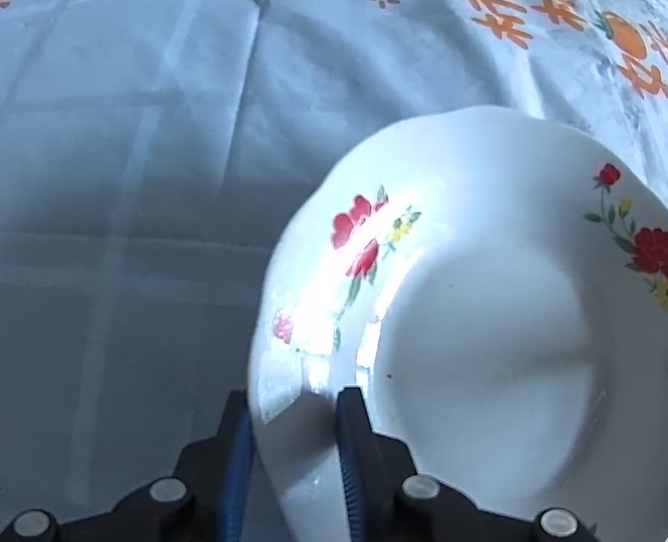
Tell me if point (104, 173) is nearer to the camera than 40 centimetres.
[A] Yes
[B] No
A
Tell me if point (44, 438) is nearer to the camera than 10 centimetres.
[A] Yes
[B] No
B
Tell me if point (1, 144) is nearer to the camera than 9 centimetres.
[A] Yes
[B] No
B
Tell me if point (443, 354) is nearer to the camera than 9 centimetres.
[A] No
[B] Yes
A
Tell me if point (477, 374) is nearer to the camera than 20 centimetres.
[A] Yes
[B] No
A
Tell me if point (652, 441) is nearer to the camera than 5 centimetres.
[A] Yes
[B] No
B
